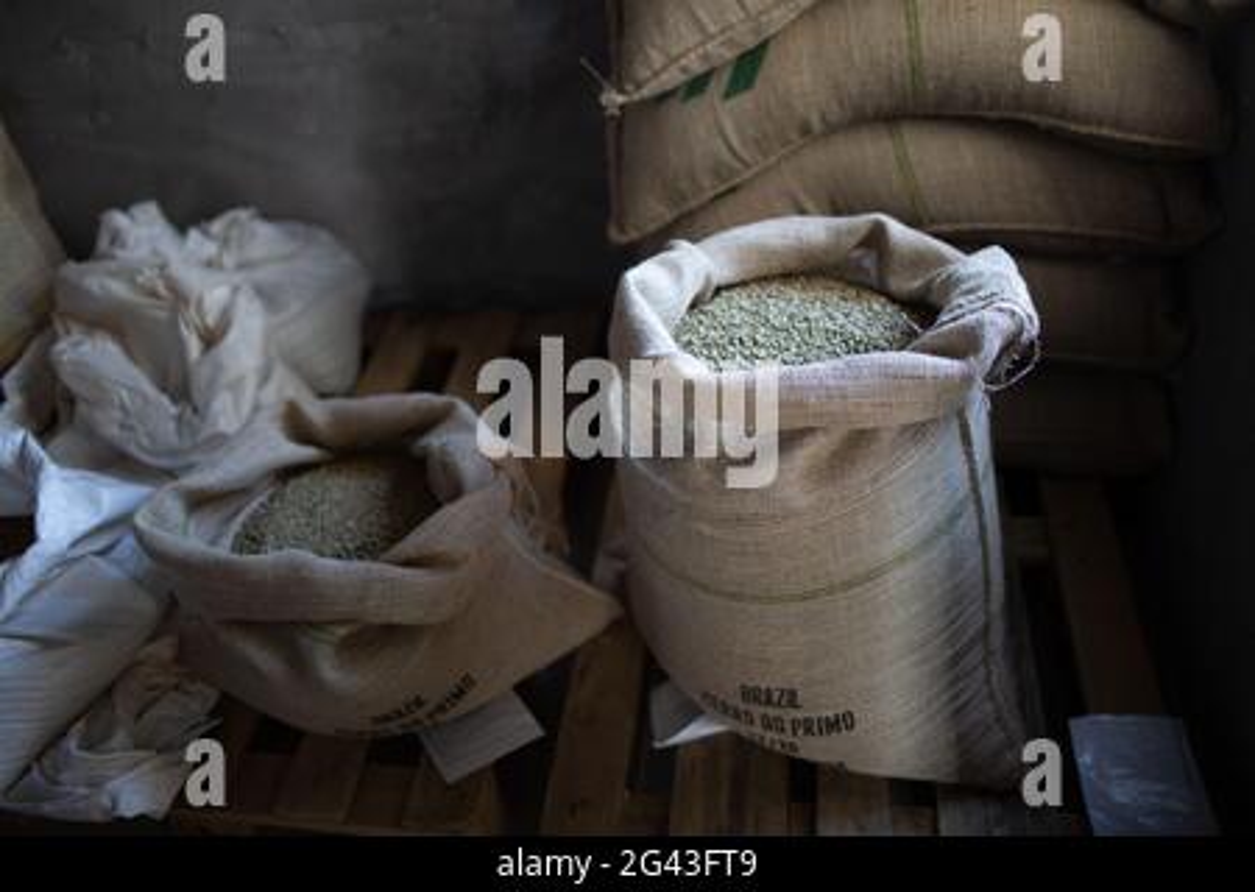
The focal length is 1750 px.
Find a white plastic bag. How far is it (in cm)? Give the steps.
Pixel: (266, 268)
Endpoints: (115, 210), (361, 327)
Size in pixels = √((361 - 115)² + (327 - 210)²) = 272 px
True size ≈ 43.3 cm
Depth = focal length · true size / size in pixels = 1750 · 43.3 / 272 = 278.6 cm
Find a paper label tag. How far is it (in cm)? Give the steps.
Pixel: (481, 737)
Endpoints: (430, 756), (531, 714)
Size in pixels = √((531 - 430)² + (756 - 714)²) = 109 px
True size ≈ 14.5 cm
Depth = focal length · true size / size in pixels = 1750 · 14.5 / 109 = 232.8 cm
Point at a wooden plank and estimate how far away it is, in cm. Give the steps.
Pixel: (598, 712)
Endpoints: (584, 832), (617, 489)
Size in pixels = √((617 - 584)² + (832 - 489)²) = 345 px
True size ≈ 46.2 cm
Depth = focal length · true size / size in pixels = 1750 · 46.2 / 345 = 234.3 cm
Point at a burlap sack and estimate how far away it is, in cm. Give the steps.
Pixel: (840, 517)
Endpoints: (818, 221), (857, 767)
Size in pixels = √((857 - 818)² + (767 - 221)²) = 547 px
True size ≈ 66.1 cm
Depth = focal length · true size / size in pixels = 1750 · 66.1 / 547 = 211.5 cm
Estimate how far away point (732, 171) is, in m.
2.36
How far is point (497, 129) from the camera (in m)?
2.76
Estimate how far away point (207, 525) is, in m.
2.30
